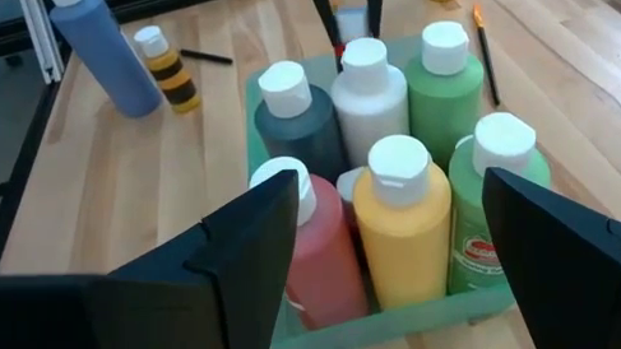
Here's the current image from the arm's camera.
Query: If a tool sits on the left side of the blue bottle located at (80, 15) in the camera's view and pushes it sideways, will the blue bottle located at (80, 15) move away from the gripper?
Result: no
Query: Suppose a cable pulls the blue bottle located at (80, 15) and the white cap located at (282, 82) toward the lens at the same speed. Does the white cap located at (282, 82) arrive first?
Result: yes
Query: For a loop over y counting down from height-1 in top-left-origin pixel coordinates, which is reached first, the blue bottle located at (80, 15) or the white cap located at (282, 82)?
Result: the white cap
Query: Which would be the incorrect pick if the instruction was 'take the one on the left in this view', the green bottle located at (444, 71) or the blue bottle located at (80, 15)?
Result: the green bottle
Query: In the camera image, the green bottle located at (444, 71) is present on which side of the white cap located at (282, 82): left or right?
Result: right
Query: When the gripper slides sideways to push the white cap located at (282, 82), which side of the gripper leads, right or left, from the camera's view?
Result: left
